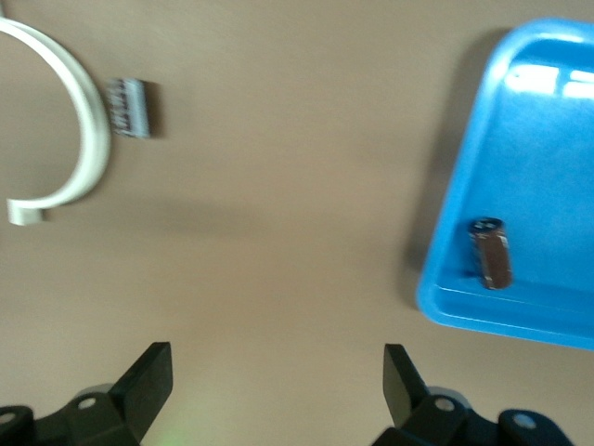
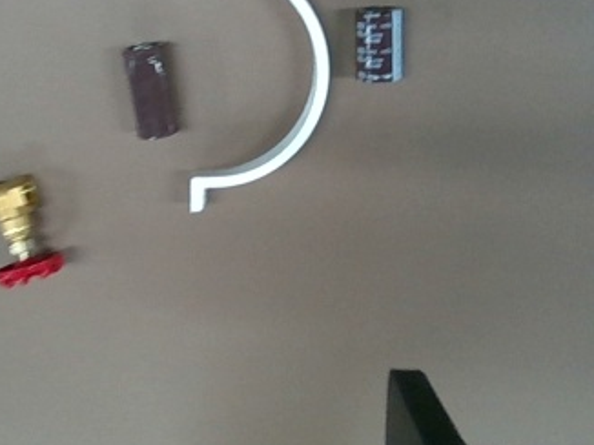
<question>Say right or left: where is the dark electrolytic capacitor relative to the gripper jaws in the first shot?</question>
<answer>right</answer>
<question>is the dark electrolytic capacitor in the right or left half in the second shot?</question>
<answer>left</answer>
